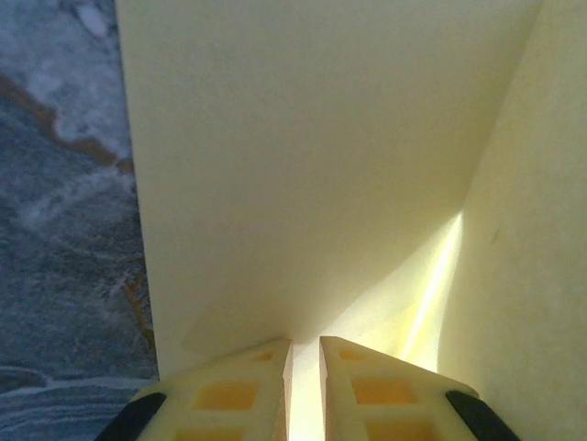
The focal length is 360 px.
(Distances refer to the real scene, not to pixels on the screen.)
1. how far is it the spot at (266, 191) to the spot at (147, 346)
Roughly is fine.
4 cm
2. How far is the paper at (303, 165) away from the spot at (201, 280)? Roughly is fine.
3 cm
3. Depth estimate for the paper at (303, 165), please. Roughly is fine.
6 cm
4. How far away does the spot at (147, 346) sit from the point where this was shot? Roughly is fine.
6 cm
5. Could you estimate how far the spot at (441, 154) is from the camera? Roughly is fine.
8 cm
